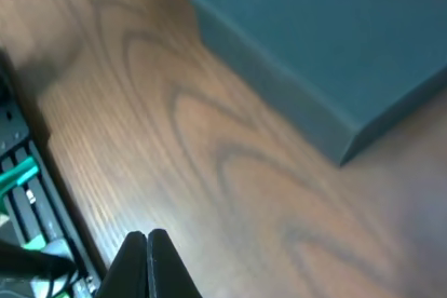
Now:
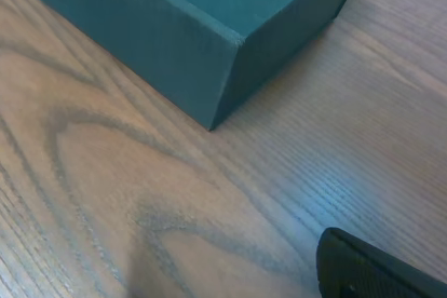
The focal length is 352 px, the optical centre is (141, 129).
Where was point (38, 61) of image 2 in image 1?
[206, 103]
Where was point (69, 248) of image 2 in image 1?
[231, 242]
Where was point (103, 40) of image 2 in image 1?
[254, 88]
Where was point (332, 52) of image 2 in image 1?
out of view
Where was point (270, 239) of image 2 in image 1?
[377, 257]
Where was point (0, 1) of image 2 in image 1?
[175, 50]
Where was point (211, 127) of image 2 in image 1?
[338, 166]
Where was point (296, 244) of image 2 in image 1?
[399, 264]
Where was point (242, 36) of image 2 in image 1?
[359, 126]
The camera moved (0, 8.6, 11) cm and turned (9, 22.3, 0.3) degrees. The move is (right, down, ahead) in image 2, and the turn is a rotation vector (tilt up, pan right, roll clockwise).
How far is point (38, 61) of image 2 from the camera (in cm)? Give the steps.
In image 1: (206, 103)
Lens distortion: small
Without the rotation = (206, 103) rotated by (-9, -22.3, -0.3) degrees = (67, 159)
Shift in y = 159 - 61 = 98 px
Pixels from centre = 159 - 129 = 30 px
Depth = (focal length · move down - pixels from centre · move ahead) / shift = (352 · 8.6 - 30 · 11) / 98 = (3027.2 - 330) / 98 = 2697.2 / 98 = 27.5 cm
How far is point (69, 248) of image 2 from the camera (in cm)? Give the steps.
In image 1: (231, 242)
Lens distortion: small
Without the rotation = (231, 242) rotated by (-9, -22.3, -0.3) degrees = (94, 304)
Shift in y = 304 - 248 = 56 px
Pixels from centre = 304 - 129 = 175 px
Depth = (focal length · move down - pixels from centre · move ahead) / shift = (352 · 8.6 - 175 · 11) / 56 = (3027.2 - 1925) / 56 = 1102.2 / 56 = 19.7 cm
